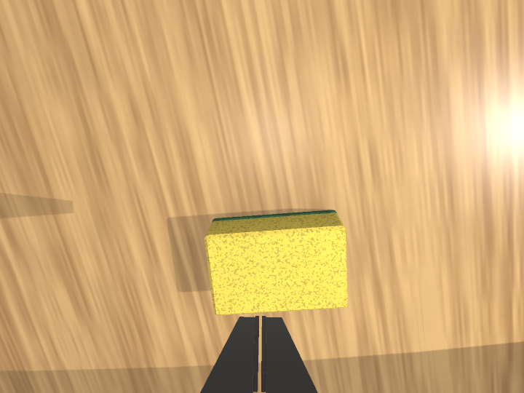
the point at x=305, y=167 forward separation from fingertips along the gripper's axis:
13.6 cm
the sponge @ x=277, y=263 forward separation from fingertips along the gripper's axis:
10.0 cm
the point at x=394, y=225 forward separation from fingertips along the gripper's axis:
13.5 cm
